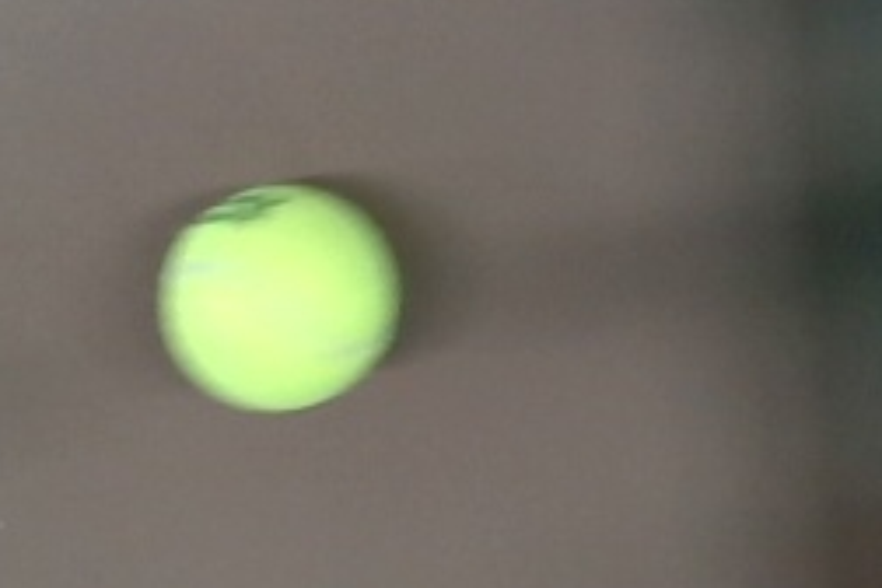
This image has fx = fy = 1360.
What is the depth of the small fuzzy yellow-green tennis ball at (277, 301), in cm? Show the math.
Physical size ≈ 7.2 cm
Edge pixels: (159, 301), (400, 301)
Apparent size = 400 - 159 = 241 px
Depth = focal length * physical size / apparent size = 1360 * 7.2 / 241 = 40.6 cm
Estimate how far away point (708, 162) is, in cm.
41.9
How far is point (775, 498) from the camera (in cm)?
45.3
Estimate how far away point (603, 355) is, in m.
0.439
